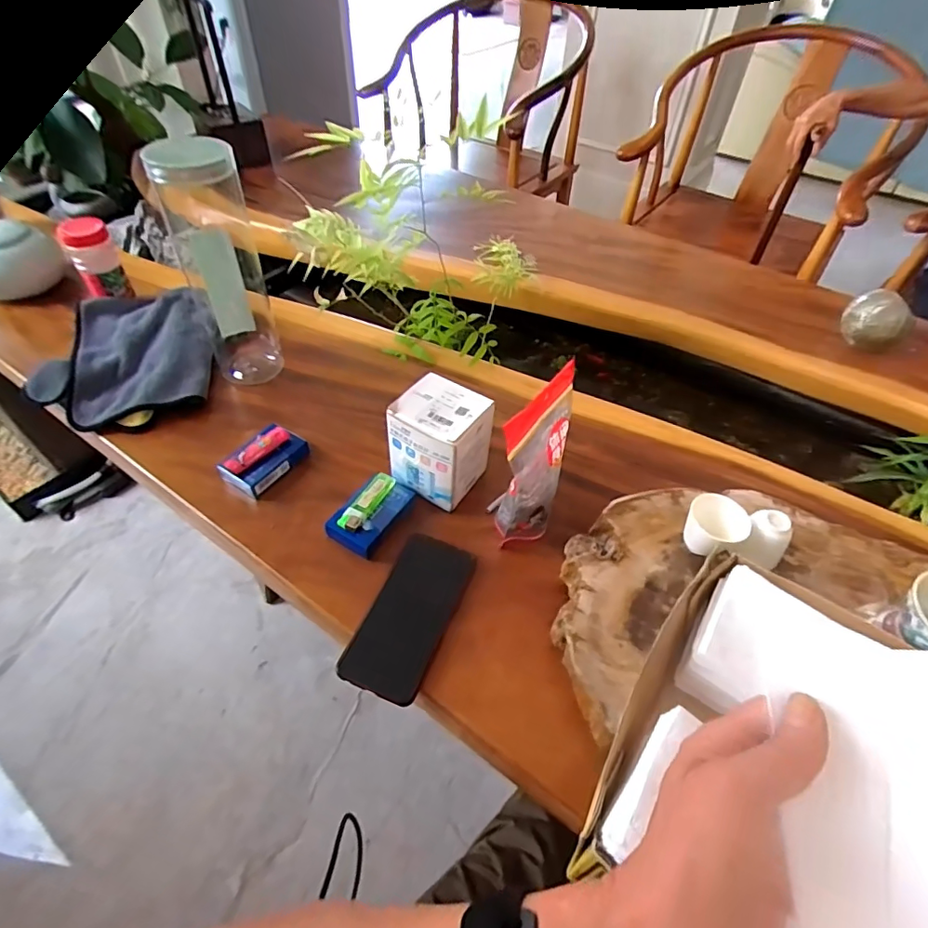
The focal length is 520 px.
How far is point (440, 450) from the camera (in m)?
0.542
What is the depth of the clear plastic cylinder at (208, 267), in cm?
66.8
